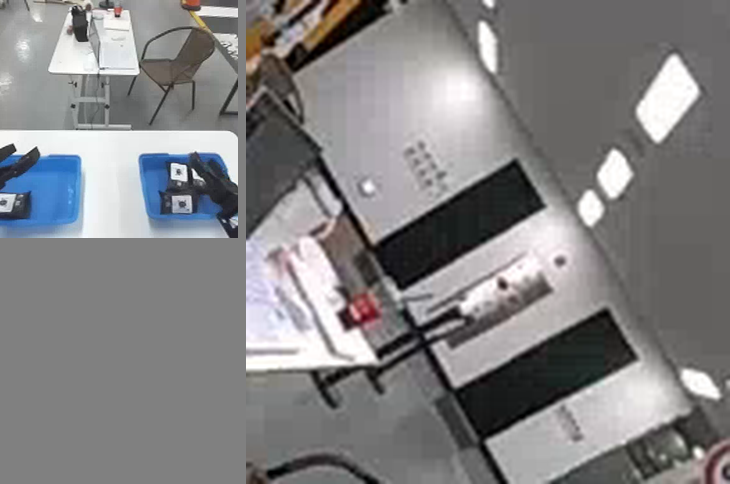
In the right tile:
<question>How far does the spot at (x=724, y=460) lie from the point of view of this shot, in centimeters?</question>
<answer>~459.9 cm</answer>
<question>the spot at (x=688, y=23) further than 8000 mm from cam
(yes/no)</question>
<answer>No</answer>
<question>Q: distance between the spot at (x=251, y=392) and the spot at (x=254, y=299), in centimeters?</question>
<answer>~227.3 cm</answer>
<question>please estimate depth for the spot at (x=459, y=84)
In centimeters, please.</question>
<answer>~845.7 cm</answer>
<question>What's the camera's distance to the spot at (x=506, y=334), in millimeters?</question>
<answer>~9134 mm</answer>
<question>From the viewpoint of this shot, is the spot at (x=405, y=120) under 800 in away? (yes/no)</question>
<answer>Yes</answer>
